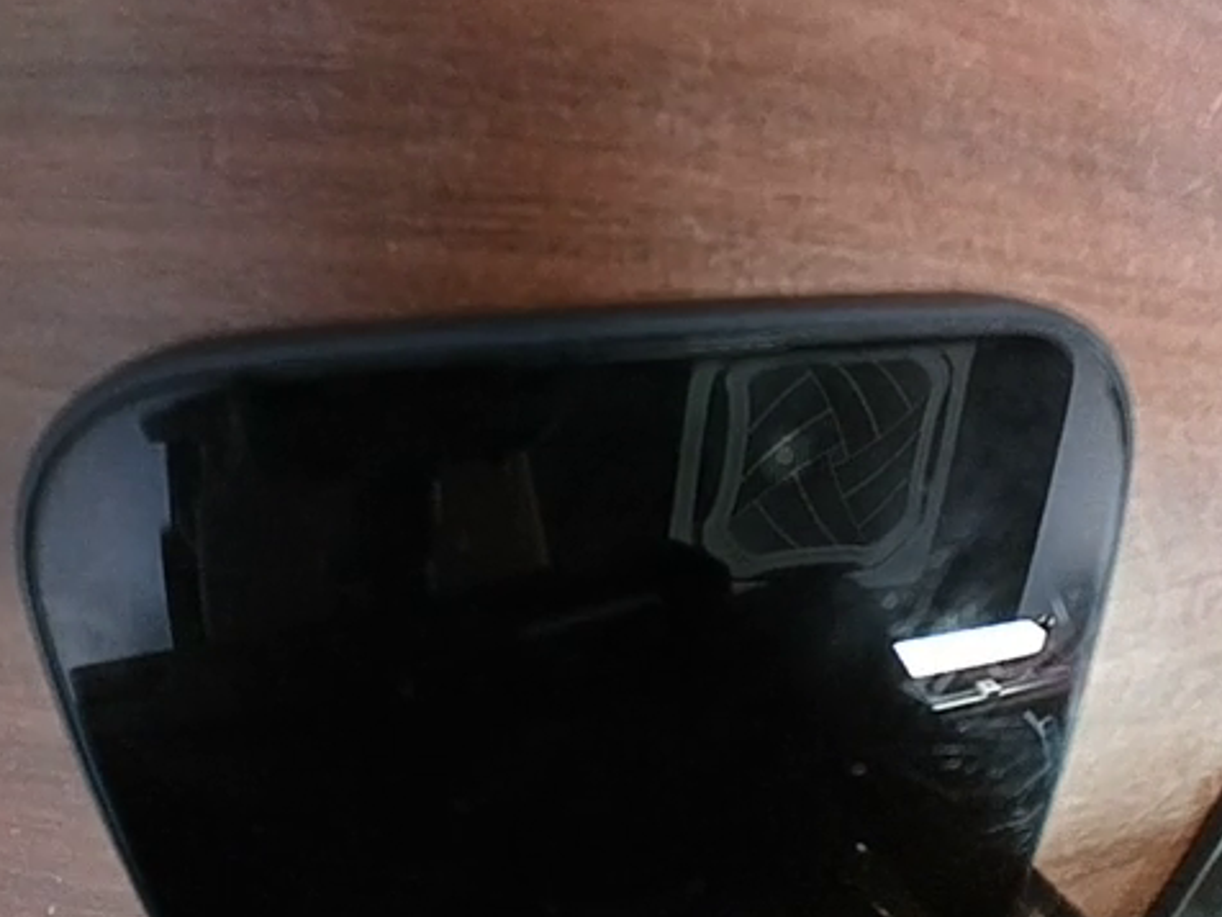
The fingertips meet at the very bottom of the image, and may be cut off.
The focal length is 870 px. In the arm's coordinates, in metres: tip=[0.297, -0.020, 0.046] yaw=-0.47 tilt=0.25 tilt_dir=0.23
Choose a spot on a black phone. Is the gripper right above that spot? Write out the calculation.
Black phone: at (568, 669)
Where the gripper would land: (596, 700)
Offset right in the picture ≈ -0.005 m
Offset up in the picture ≈ 0.009 m
Picture right, in the arm's axes = (cos(yaw), sin(yaw)) = (cos(-0.47), sin(-0.47)) = (0.892, -0.453)
Picture up, in the arm's axes = (-sin(yaw), cos(yaw)) = (0.453, 0.892)
Move = offset right * picture right + offset up * picture up = -0.005 * (0.892, -0.453) + 0.009 * (0.453, 0.892) = (0.000, 0.010) m
Target = tip + move = (0.297, -0.020) + (0.000, 0.010) = (0.297, -0.010) m
Distance to move = sqrt(0.000^2 + 0.010^2) = 0.010 m
Lined up (within 0.02 m)? 0.010 < 0.02, so yes
